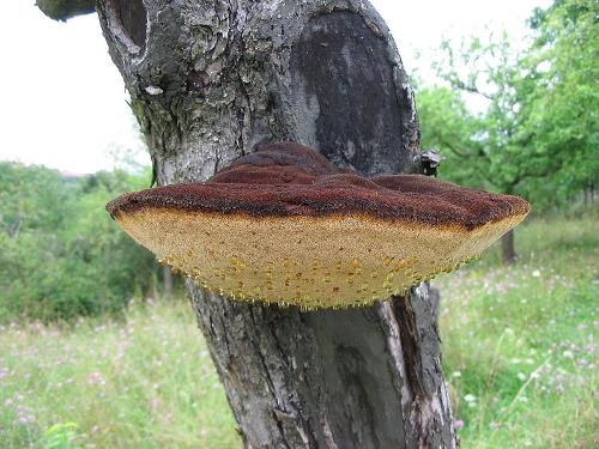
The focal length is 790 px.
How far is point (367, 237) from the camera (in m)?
0.49
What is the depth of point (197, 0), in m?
0.67
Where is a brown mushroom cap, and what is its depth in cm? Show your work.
Location: (315, 229)
Edges: (114, 218), (509, 229)
Size in the image = sqrt((509 - 114)**2 + (229 - 218)**2) = 395 px
Real size ~ 25.5 cm
Distance = focal length * real size / size in the image = 790 * 25.5 / 395 = 51.0 cm
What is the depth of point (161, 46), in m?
0.67
